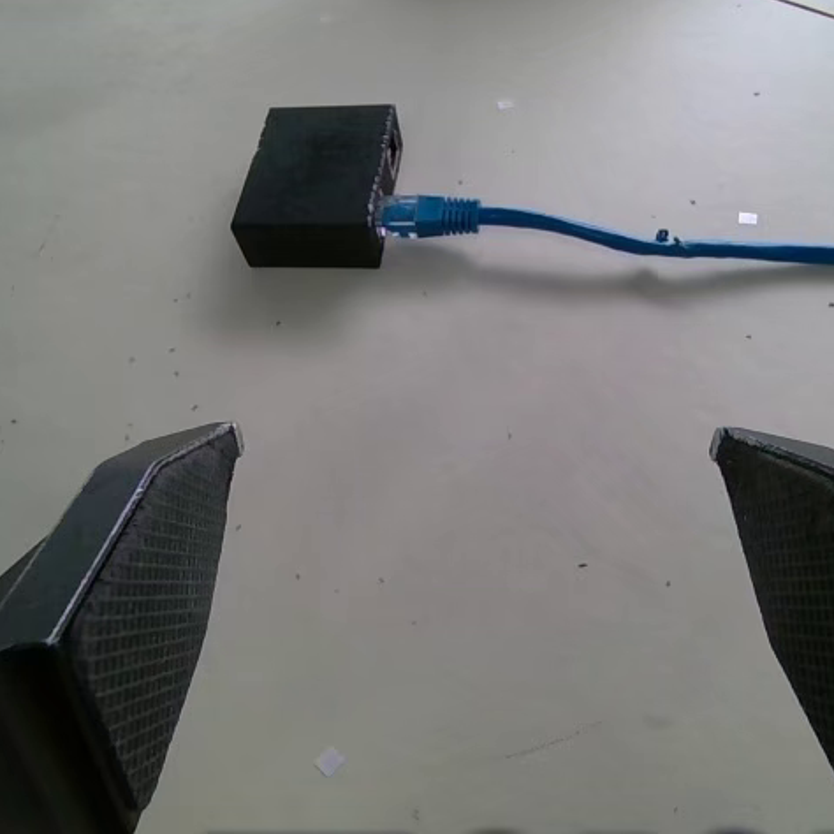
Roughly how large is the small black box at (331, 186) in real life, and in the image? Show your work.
True size ≈ 4.8 cm
Edges: (243, 186), (393, 186)
Apparent size = 393 − 243 = 150 px
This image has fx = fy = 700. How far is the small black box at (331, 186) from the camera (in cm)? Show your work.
Distance = focal length × true size ÷ apparent size = 700 × 4.8 ÷ 150 = 22.4 cm
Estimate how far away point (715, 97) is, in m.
0.239
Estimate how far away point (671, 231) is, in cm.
21.1
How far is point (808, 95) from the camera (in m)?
0.236
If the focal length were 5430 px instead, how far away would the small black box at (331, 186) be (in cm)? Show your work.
Distance = focal length × true size ÷ apparent size = 5430 × 4.8 ÷ 150 = 173.8 cm
